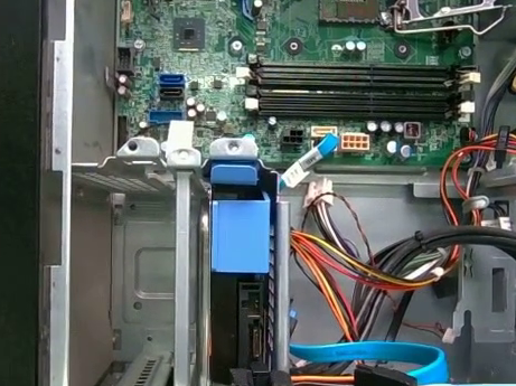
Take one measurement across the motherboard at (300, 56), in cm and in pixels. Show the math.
Physical size: about 24.2 cm
Endpoints: (116, 56), (472, 56)
Size in pixels = 472 - 116 = 356 px
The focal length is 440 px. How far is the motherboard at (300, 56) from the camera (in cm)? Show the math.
Depth = focal length * physical size / size in pixels = 440 * 24.2 / 356 = 29.9 cm
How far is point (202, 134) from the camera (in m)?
0.298
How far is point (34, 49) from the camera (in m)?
0.143
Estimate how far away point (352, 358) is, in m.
0.201
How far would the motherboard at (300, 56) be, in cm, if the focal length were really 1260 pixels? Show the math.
Depth = focal length * physical size / size in pixels = 1260 * 24.2 / 356 = 85.7 cm
